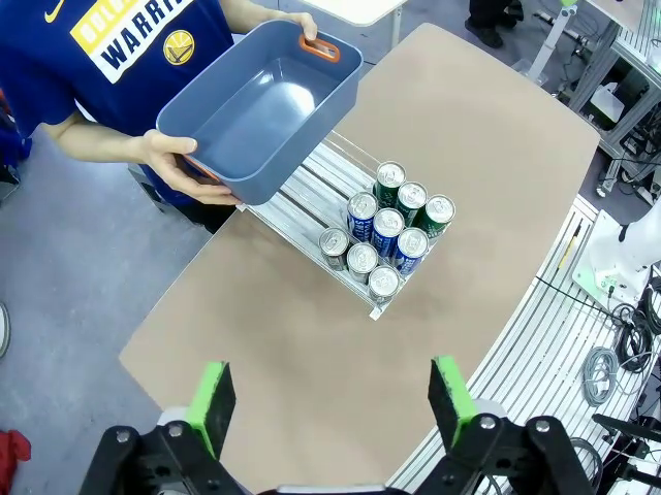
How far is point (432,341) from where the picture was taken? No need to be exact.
27in.
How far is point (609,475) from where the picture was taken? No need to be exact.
26in.
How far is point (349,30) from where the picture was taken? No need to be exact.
78in.
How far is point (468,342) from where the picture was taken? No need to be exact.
27in.
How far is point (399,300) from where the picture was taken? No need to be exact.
28in.
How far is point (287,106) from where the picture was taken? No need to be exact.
23in.
